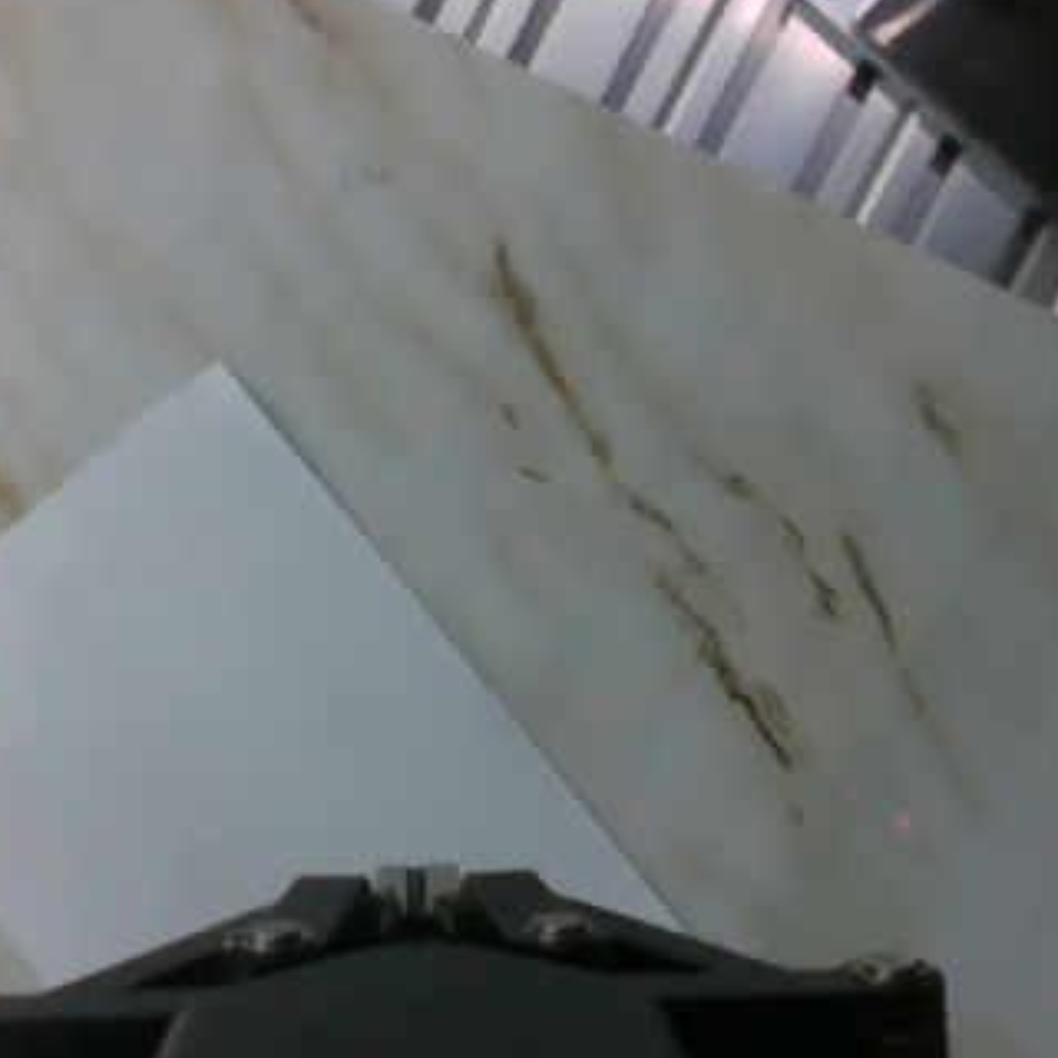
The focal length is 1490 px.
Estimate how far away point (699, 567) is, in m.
0.56
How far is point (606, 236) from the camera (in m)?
0.56
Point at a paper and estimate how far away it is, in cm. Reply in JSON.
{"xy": [173, 715], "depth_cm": 58.2}
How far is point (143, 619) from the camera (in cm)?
58.2
